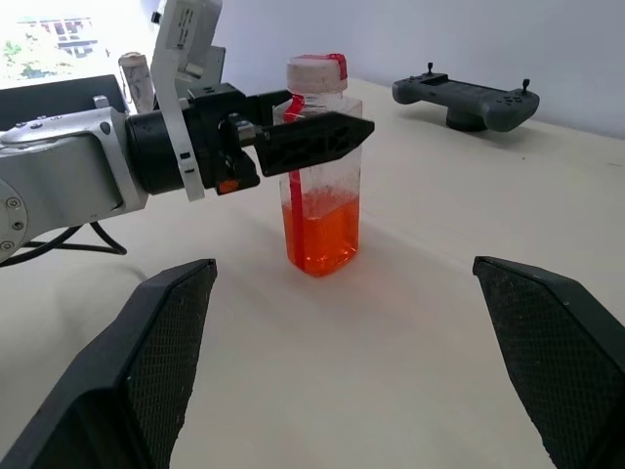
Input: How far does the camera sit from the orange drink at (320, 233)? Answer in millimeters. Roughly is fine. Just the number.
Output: 293
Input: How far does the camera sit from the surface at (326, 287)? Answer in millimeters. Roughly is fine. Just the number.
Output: 300
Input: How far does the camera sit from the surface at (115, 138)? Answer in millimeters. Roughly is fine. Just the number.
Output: 210
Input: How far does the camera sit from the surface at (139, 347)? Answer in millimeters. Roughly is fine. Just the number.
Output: 62
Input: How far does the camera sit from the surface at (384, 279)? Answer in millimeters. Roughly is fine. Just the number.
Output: 304
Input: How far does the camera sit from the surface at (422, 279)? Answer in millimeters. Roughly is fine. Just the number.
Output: 302
